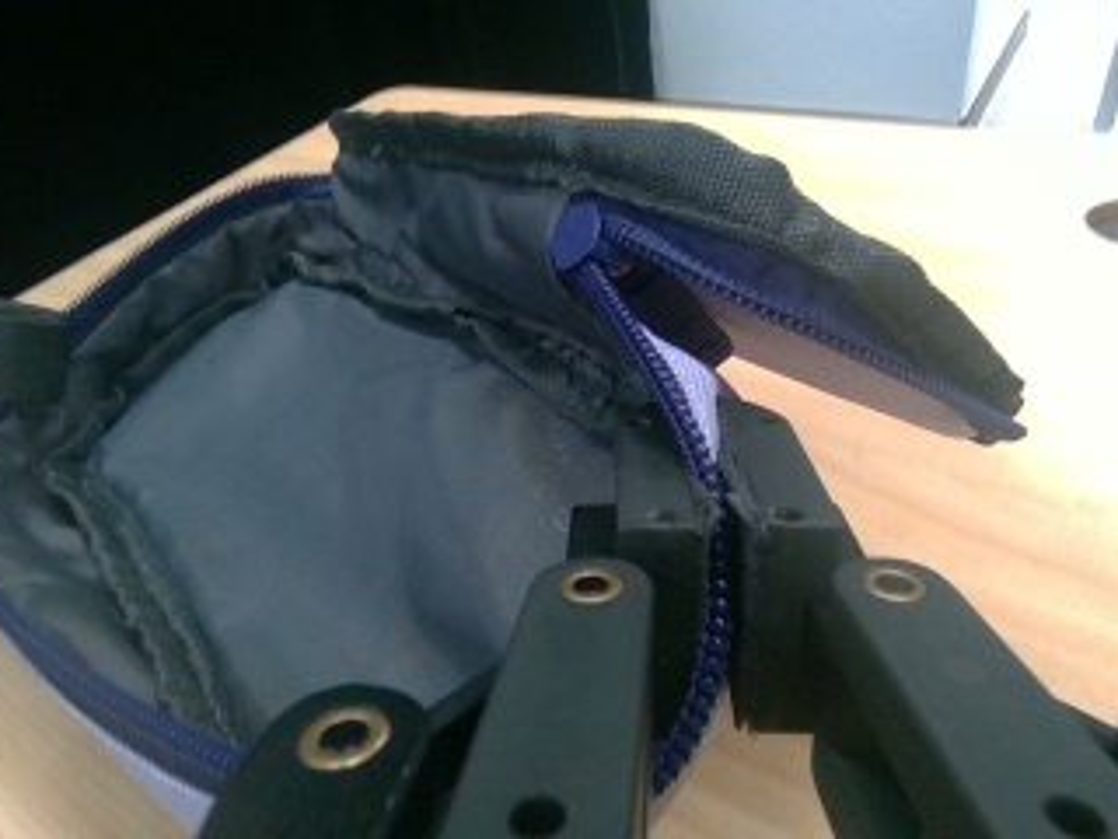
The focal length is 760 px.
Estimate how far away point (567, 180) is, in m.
0.13
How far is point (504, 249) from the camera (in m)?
0.16
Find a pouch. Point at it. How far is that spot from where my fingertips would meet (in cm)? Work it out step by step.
Where the fingertips would meet: at (691, 463), depth ~ 11.2 cm
Pouch: at (242, 529), depth ~ 18.6 cm
Ahead = object depth - fingertip depth = 18.6 - 11.2 = 7.4 cm
Right of the fingertips ~ -10.4 cm
Down from the fingertips ~ 2.1 cm
Straight-line distance = sqrt(ahead**2 + right**2 + down**2) = sqrt(7.4**2 + (-10.4)**2 + 2.1**2) = 12.9 cm
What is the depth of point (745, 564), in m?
0.08
